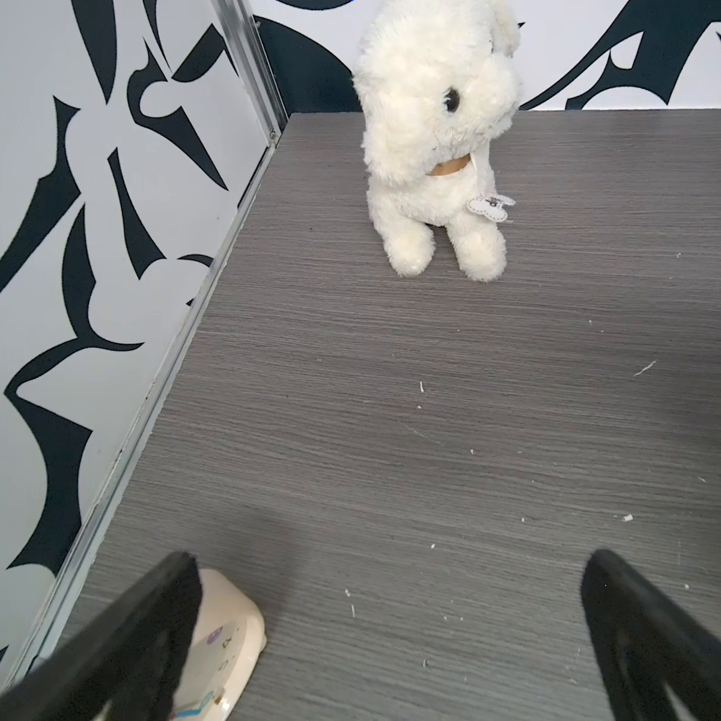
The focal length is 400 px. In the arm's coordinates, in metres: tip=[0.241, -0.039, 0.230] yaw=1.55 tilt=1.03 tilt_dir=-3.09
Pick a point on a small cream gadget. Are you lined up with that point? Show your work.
Small cream gadget: at (225, 649)
Spot straight below the gripper: (422, 602)
Offset right in the picture ≈ -0.119 m
Offset up in the picture ≈ -0.024 m
Picture right, in the arm's axes = (cos(yaw), sin(yaw)) = (cos(1.55), sin(1.55)) = (0.021, 1.000)
Picture up, in the arm's axes = (-sin(yaw), cos(yaw)) = (-1.000, 0.021)
Move = offset right * picture right + offset up * picture up = -0.119 * (0.021, 1.000) + (-0.024) * (-1.000, 0.021) = (0.022, -0.120) m
Goal = tip + move = (0.241, -0.039) + (0.022, -0.120) = (0.263, -0.159) m
Length of the move = sqrt(0.022^2 + (-0.120)^2) = 0.122 m
Lined up (within 0.02 m)? 0.122 >= 0.02, so no
